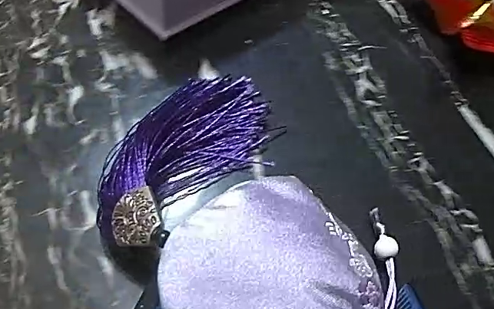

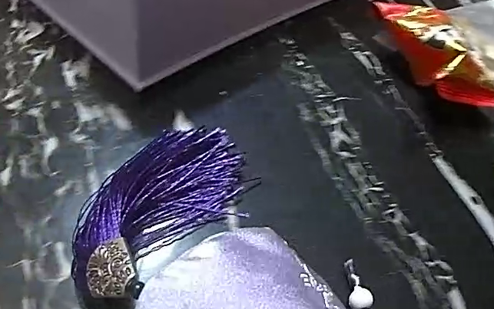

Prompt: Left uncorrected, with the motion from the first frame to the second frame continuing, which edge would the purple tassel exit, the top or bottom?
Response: Bottom

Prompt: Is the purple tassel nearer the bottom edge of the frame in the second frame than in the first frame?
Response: Yes

